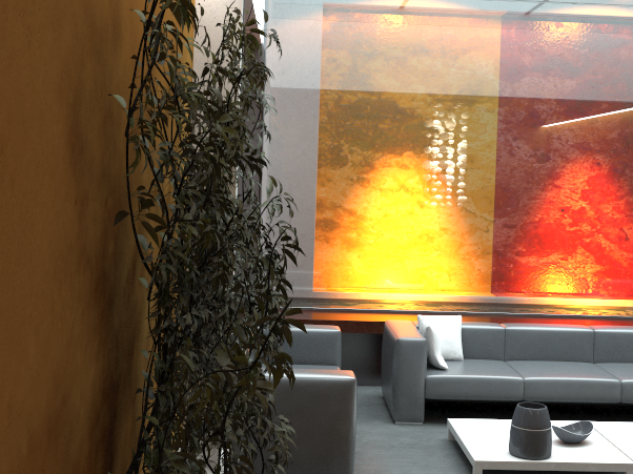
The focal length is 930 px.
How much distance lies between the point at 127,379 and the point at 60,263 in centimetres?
112

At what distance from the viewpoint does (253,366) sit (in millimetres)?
2299

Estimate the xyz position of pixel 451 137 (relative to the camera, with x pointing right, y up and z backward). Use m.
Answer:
(1.27, 0.94, -8.72)

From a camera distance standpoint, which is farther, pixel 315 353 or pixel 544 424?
pixel 315 353

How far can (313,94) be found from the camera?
866 centimetres

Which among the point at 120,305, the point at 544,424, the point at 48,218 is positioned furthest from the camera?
the point at 544,424

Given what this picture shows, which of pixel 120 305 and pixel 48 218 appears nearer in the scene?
pixel 48 218

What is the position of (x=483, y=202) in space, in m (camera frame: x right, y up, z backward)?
(1.58, 0.33, -8.78)

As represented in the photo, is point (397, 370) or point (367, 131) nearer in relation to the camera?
point (397, 370)

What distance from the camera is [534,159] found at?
28.7 ft

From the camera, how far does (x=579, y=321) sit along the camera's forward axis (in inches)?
340

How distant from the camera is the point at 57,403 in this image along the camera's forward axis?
2.28m

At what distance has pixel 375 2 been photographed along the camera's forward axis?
28.3ft

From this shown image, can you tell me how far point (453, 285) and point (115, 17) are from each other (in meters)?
6.41

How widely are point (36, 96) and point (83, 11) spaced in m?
0.49

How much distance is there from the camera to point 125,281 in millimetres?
3159

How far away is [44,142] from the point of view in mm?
2059

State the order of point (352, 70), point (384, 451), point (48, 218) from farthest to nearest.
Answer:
1. point (352, 70)
2. point (384, 451)
3. point (48, 218)

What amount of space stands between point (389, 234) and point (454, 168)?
88cm

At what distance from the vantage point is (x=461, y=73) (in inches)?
342

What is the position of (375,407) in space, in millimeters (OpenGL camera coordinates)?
(484, -1381, -7615)

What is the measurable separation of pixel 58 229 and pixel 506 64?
7093 millimetres

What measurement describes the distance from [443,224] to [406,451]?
2907 millimetres
